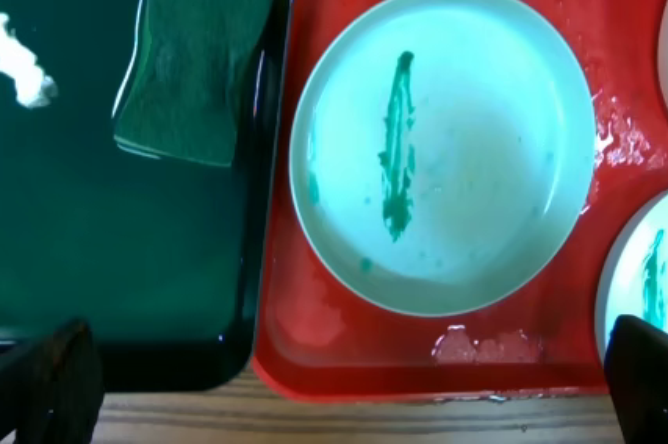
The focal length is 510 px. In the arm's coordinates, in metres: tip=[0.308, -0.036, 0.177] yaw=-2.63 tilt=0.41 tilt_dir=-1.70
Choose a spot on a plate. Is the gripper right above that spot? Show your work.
Plate: at (441, 133)
Going straight down, the gripper lands at: (269, 187)
Gap right in the image ≈ 0.102 m
Gap up in the image ≈ 0.025 m
Image right, in the arm's axes = (cos(yaw), sin(yaw)) = (cos(-2.63), sin(-2.63)) = (-0.872, -0.490)
Image up, in the arm's axes = (-sin(yaw), cos(yaw)) = (0.490, -0.872)
Move = gap right × image right + gap up × image up = 0.102 × (-0.872, -0.490) + 0.025 × (0.490, -0.872) = (-0.077, -0.072) m
New position = tip + move = (0.308, -0.036) + (-0.077, -0.072) = (0.231, -0.108) m
Distance to move = √((-0.077)² + (-0.072)²) = 0.105 m
Lined up (within 0.02 m)? 0.105 ≥ 0.02, so no
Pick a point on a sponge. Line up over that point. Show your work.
Sponge: at (202, 7)
Going straight down, the gripper lands at: (269, 187)
Gap right in the image ≈ -0.030 m
Gap up in the image ≈ 0.084 m
Image right, in the arm's axes = (cos(yaw), sin(yaw)) = (cos(-2.63), sin(-2.63)) = (-0.872, -0.490)
Image up, in the arm's axes = (-sin(yaw), cos(yaw)) = (0.490, -0.872)
Move = gap right × image right + gap up × image up = -0.030 × (-0.872, -0.490) + 0.084 × (0.490, -0.872) = (0.067, -0.059) m
New position = tip + move = (0.308, -0.036) + (0.067, -0.059) = (0.375, -0.095) m
Distance to move = √(0.067² + (-0.059)²) = 0.089 m
Lined up already (within 0.02 m)? 0.089 ≥ 0.02, so no
